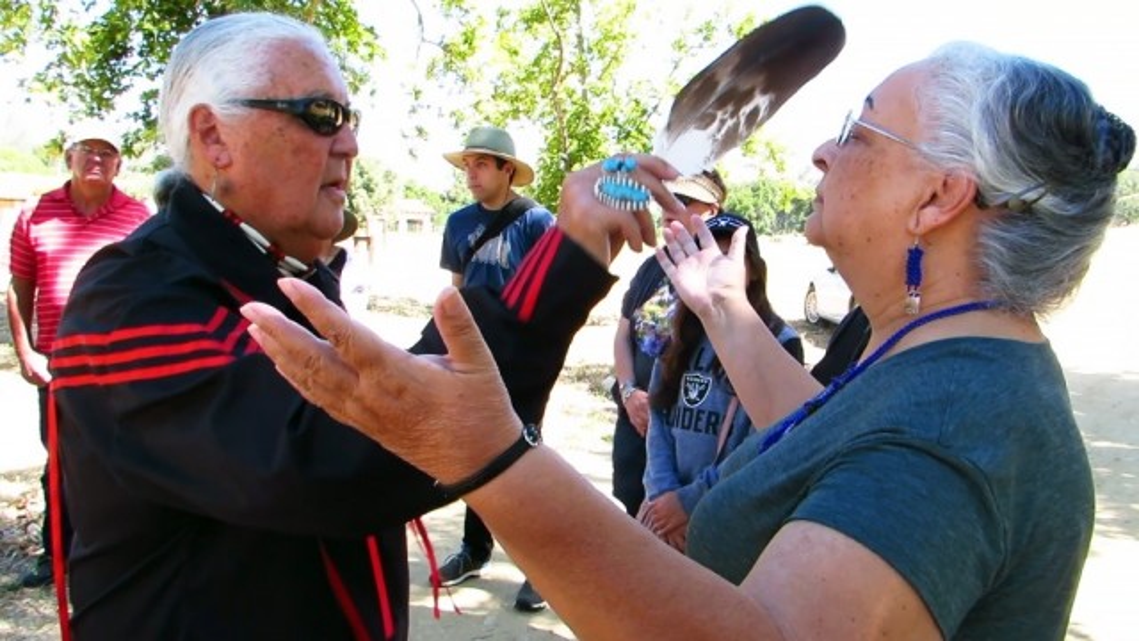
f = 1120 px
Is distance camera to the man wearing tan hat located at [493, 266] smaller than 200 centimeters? no
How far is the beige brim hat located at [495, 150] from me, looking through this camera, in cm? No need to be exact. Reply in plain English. The distance from the camera to the beige brim hat located at [495, 150] is 371 centimeters.
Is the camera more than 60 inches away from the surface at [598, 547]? no
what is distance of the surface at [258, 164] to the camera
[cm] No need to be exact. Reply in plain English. Looking through the camera, the surface at [258, 164] is about 139 centimeters away.
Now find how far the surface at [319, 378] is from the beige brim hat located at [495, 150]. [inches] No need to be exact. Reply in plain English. The distance of the beige brim hat located at [495, 150] from the surface at [319, 378] is about 111 inches.
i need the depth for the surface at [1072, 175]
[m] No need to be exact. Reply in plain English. Relative to the camera, the surface at [1072, 175] sits at a depth of 1.25 meters.
